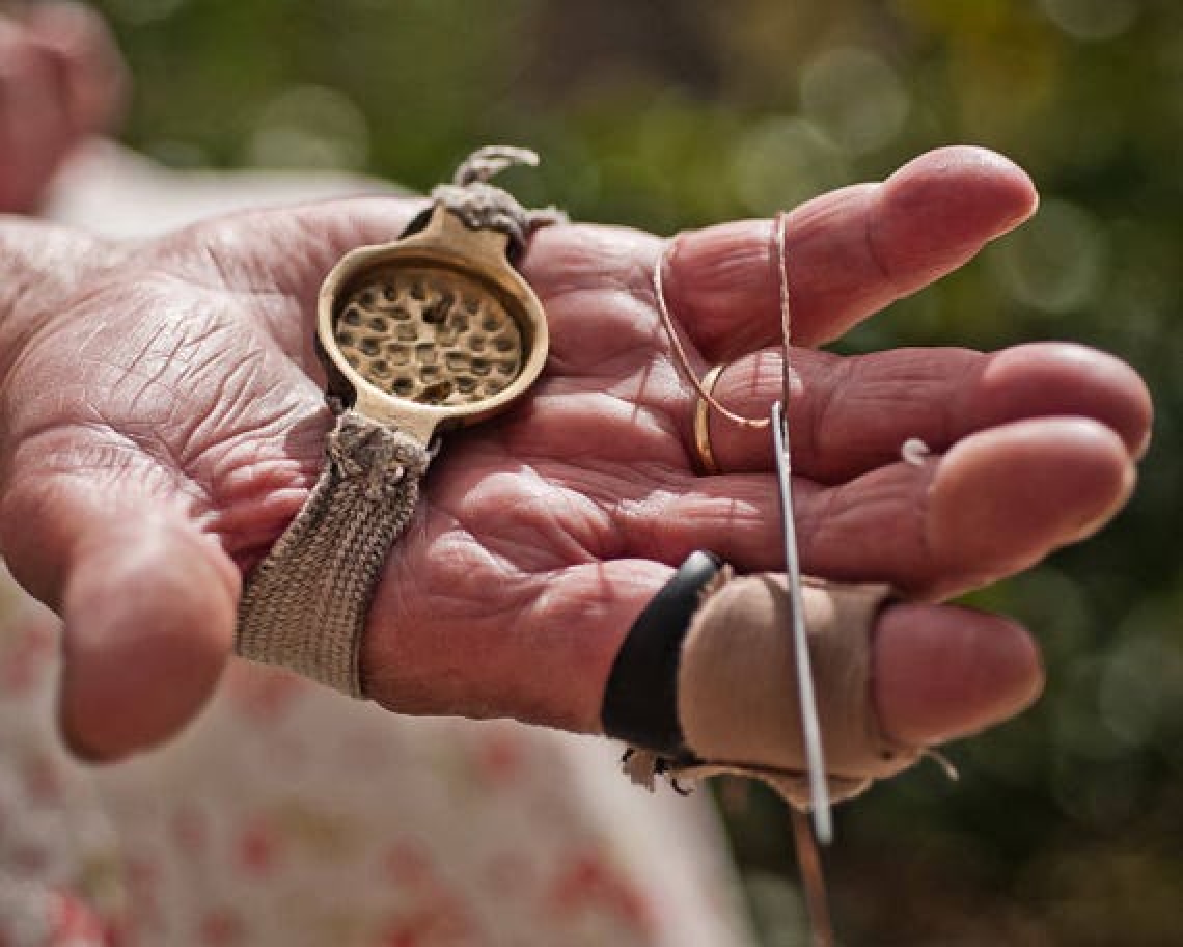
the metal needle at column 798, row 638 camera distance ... 14.4 inches
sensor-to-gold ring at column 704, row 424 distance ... 16.6 inches
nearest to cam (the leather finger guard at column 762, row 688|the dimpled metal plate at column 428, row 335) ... the leather finger guard
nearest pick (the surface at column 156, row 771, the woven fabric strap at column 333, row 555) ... the woven fabric strap at column 333, row 555
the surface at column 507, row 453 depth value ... 16.8 inches
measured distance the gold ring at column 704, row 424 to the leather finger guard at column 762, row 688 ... 2.7 inches
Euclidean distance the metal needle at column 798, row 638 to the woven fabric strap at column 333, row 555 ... 3.1 inches
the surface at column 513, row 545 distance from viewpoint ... 15.7 inches
